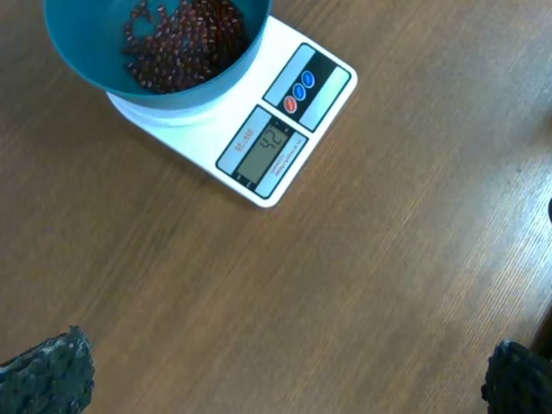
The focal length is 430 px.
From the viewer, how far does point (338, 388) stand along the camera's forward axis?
1.163ft

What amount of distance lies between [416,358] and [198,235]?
217 millimetres

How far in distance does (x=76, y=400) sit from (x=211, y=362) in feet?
0.948

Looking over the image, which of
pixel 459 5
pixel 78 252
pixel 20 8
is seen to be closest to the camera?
pixel 78 252

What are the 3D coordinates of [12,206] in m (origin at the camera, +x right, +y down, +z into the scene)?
(-0.242, -0.001, 0.401)

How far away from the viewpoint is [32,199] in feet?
1.316

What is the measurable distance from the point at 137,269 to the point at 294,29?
0.272 m

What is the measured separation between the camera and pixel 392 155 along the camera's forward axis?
15.33 inches

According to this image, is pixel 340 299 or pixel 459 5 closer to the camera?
pixel 340 299

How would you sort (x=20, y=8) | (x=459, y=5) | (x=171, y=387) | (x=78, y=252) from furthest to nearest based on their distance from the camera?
1. (x=20, y=8)
2. (x=459, y=5)
3. (x=78, y=252)
4. (x=171, y=387)

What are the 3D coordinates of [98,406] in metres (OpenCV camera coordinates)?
(-0.149, 0.169, 0.363)

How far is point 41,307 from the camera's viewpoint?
38.1 centimetres

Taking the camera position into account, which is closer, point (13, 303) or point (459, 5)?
point (13, 303)

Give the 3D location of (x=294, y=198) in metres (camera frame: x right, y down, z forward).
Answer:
(0.017, -0.008, 0.387)

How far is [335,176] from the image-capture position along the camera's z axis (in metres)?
0.389

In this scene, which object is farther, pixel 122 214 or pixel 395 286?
pixel 122 214

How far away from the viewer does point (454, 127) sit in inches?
15.39

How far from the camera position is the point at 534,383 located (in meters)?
0.079

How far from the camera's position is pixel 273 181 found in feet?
1.227

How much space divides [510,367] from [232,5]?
37.2 centimetres

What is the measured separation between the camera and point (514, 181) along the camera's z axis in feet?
1.242

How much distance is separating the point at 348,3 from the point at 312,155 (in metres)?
0.162

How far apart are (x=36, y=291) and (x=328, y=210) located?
0.269 meters
